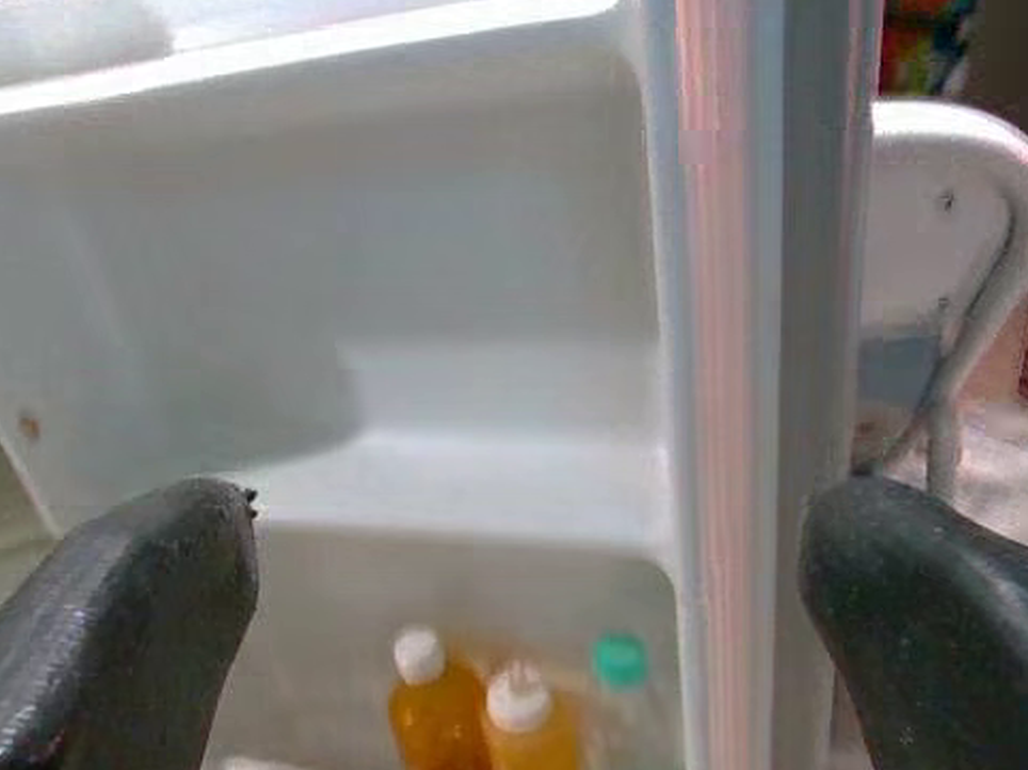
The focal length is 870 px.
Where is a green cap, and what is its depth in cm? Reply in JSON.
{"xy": [617, 653], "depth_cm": 48.3}
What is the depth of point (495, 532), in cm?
40.7
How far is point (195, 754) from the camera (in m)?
0.09
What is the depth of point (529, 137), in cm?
33.9
